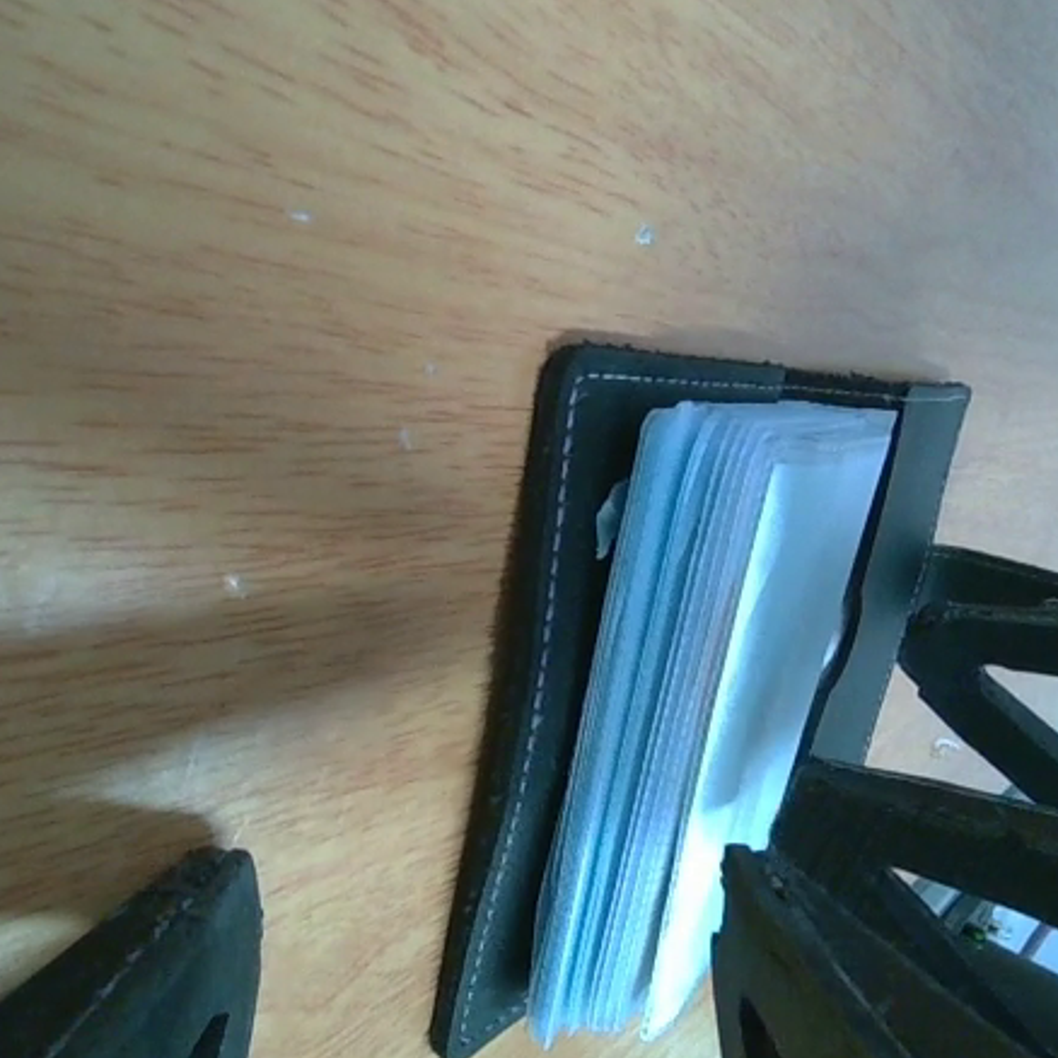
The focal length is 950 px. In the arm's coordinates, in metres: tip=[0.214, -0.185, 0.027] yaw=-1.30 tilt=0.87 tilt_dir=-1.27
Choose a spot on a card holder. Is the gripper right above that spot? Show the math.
Card holder: at (522, 718)
Going straight down, the gripper lands at: (346, 811)
Error right in the image ≈ 0.025 m
Error up in the image ≈ 0.003 m
Image right, in the arm's axes = (cos(yaw), sin(yaw)) = (cos(-1.30), sin(-1.30)) = (0.267, -0.964)
Image up, in the arm's axes = (-sin(yaw), cos(yaw)) = (0.964, 0.267)
Move = error right * image right + error up * image up = 0.025 * (0.267, -0.964) + 0.003 * (0.964, 0.267) = (0.010, -0.023) m
Goal = tip + move = (0.214, -0.185) + (0.010, -0.023) = (0.224, -0.208) m
Distance to move = sqrt(0.010^2 + (-0.023)^2) = 0.025 m
Lined up (within 0.02 m)? 0.025 >= 0.02, so no
